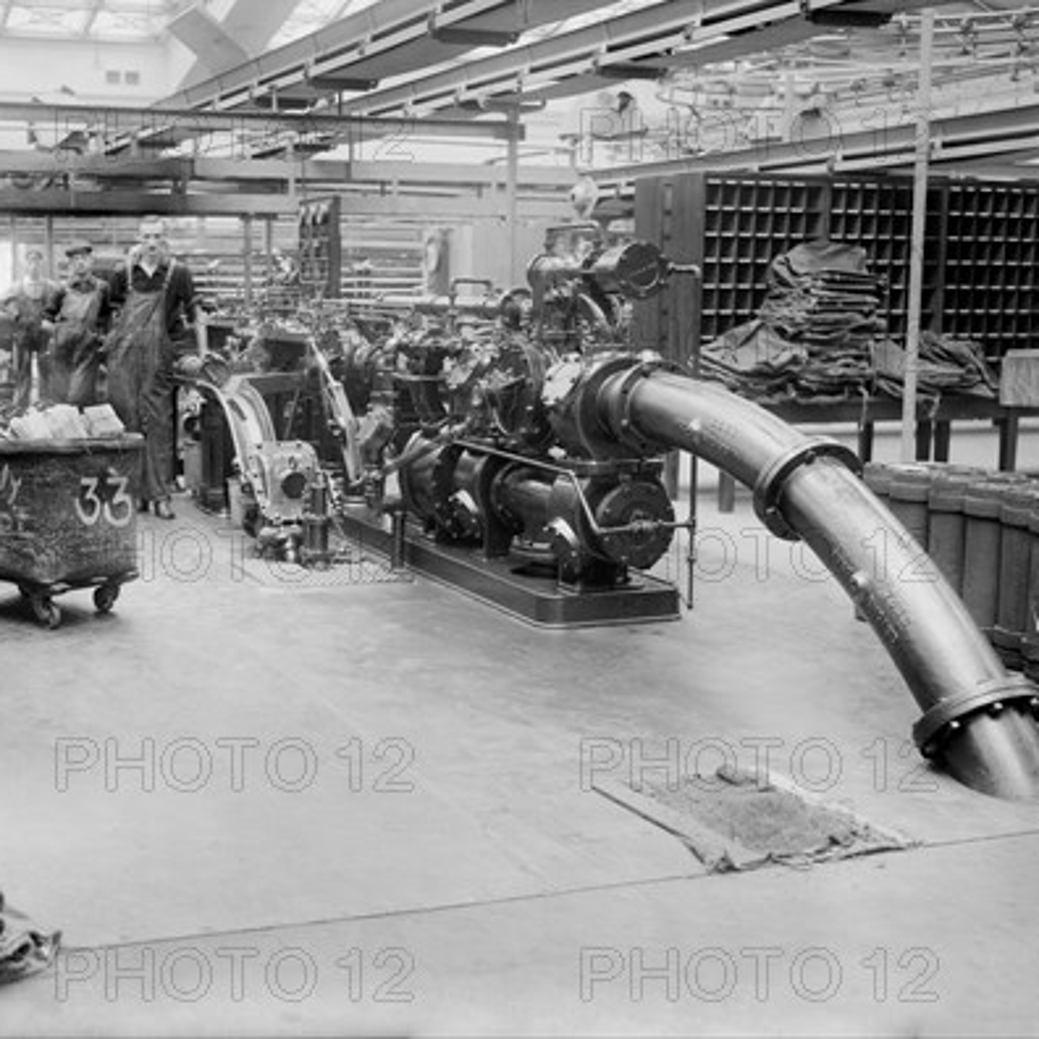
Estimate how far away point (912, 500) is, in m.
6.582
